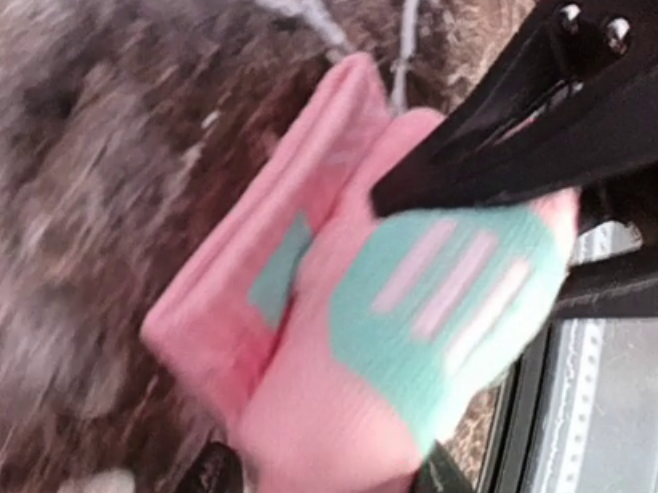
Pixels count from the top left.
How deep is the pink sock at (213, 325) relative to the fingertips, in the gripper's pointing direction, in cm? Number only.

1.3

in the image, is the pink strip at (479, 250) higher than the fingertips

yes

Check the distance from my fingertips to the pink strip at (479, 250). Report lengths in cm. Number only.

4.7

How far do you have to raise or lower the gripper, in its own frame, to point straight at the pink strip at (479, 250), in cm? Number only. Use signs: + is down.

-3.4

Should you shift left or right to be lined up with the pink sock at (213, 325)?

left

